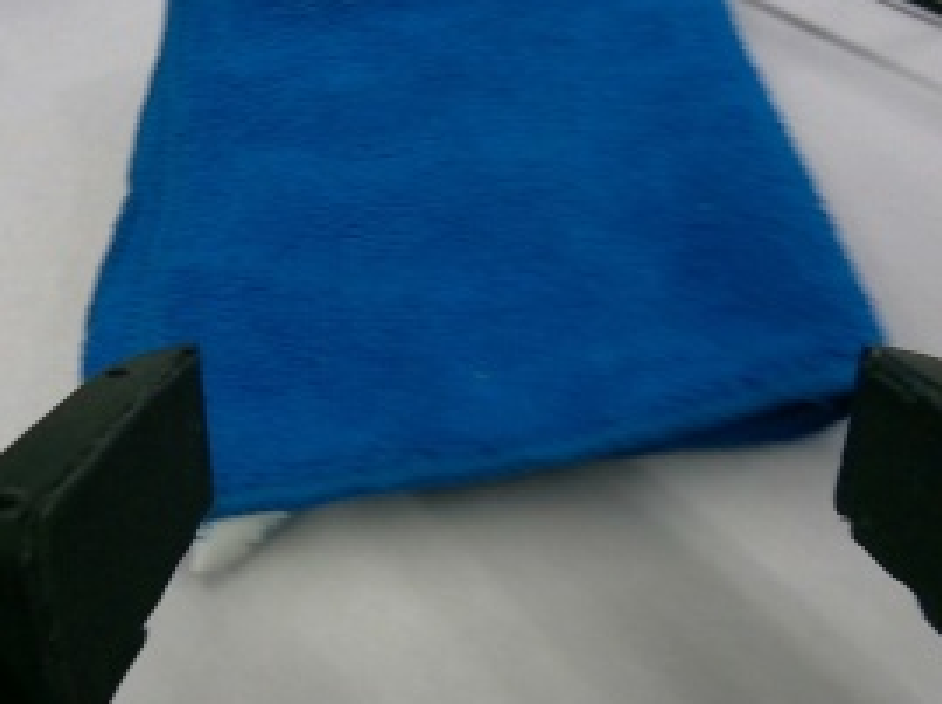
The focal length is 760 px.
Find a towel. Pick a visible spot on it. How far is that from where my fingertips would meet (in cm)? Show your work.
Where the fingertips would meet: pixel (514, 373), depth: about 11.2 cm
Towel: pixel (478, 236), depth: about 16.4 cm
Forward = object depth - fingertip depth = 16.4 - 11.2 = 5.2 cm
Right of the fingertips: about -0.4 cm
Down from the fingertips: about -2.6 cm
Straight-line distance = sqrt(forward^2 + right^2 + down^2) = sqrt(5.2^2 + (-0.4)^2 + (-2.6)^2) = 5.8 cm
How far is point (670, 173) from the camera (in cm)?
16.6
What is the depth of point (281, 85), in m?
0.198
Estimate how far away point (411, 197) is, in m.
0.173
